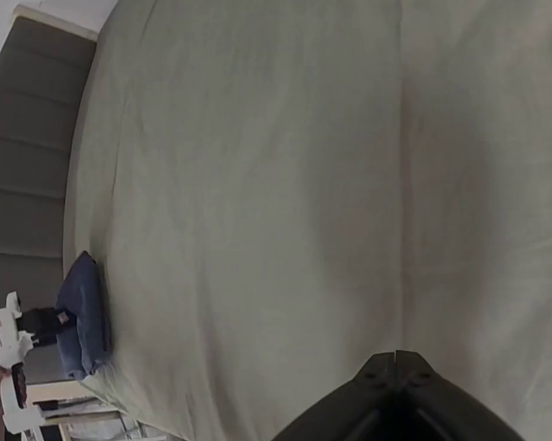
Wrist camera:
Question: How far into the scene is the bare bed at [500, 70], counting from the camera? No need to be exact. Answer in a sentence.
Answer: The z-distance from the camera to the bare bed at [500, 70] is 13 centimetres.

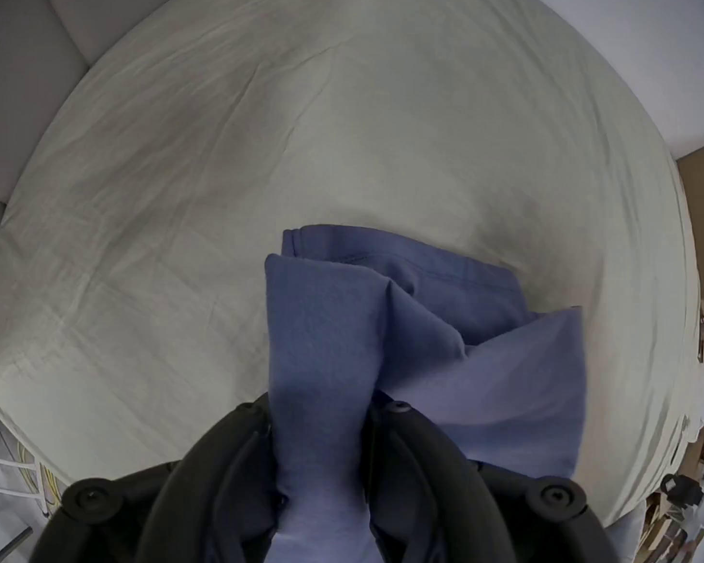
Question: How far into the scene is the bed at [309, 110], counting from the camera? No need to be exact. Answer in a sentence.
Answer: The z-distance from the camera to the bed at [309, 110] is 16 centimetres.

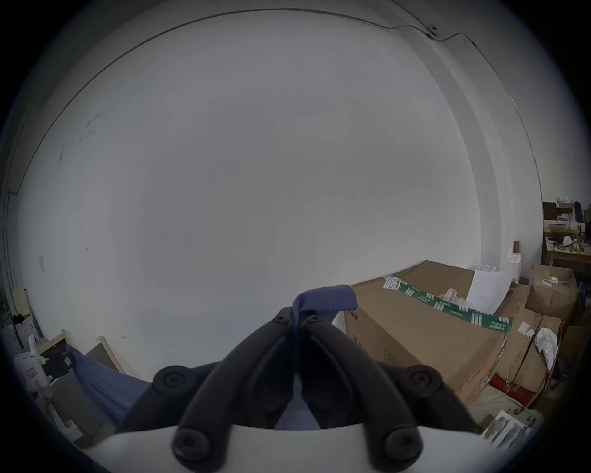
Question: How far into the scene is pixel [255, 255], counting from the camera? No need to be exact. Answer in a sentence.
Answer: The z-distance from the camera to pixel [255, 255] is 66 centimetres.

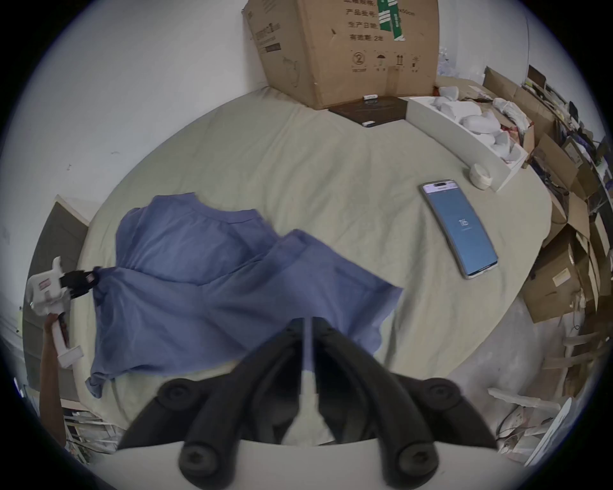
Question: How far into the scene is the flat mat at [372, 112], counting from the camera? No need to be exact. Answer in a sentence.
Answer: The z-distance from the camera to the flat mat at [372, 112] is 37 centimetres.

